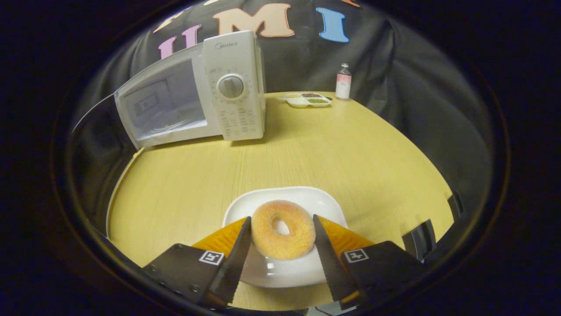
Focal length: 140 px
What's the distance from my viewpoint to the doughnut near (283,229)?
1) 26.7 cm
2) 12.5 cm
2)
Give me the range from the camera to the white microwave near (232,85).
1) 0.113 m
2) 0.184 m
2)
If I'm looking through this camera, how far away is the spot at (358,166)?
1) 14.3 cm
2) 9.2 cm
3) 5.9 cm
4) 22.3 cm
4)
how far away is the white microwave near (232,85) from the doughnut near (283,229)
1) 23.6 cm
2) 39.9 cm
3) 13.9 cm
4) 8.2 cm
1)
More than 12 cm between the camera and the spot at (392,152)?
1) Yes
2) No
1)
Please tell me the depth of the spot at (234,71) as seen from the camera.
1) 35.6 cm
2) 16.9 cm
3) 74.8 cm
2)
